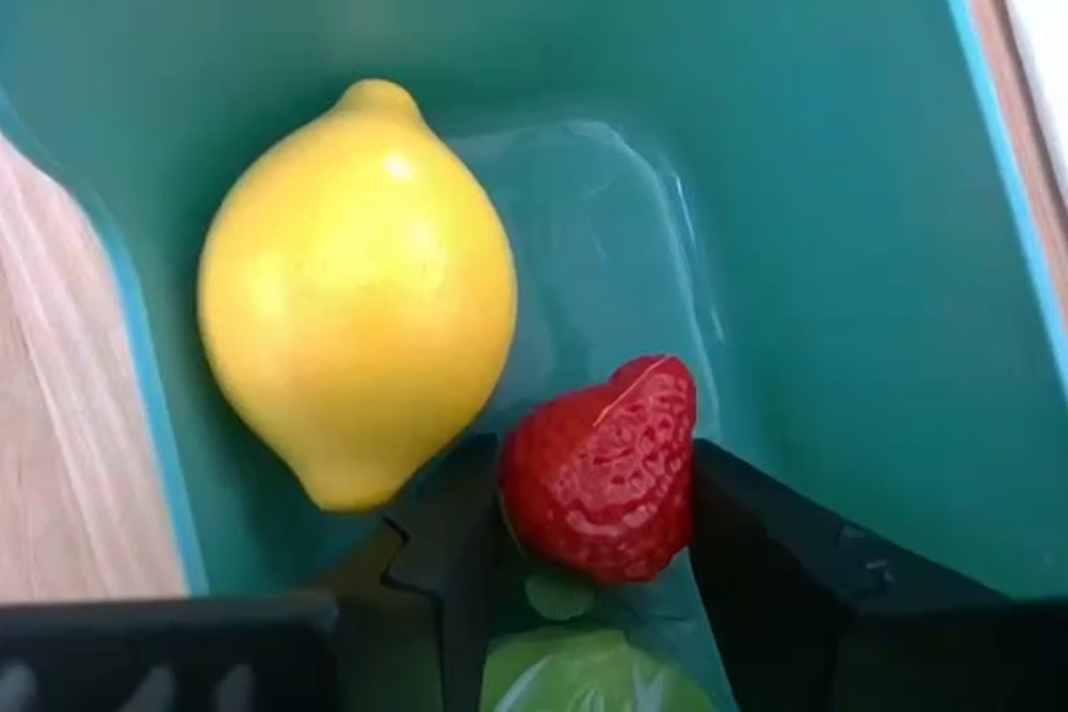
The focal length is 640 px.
Q1. What's the camera depth reading for the yellow lemon? A rough figure will do.
A1. 3 in

Q2. Measure the width of the red strawberry from the image. A rough figure will do.
A2. 1 in

Q3. Checking: how far is the red strawberry from my camera right now? A rough figure will do.
A3. 4 in

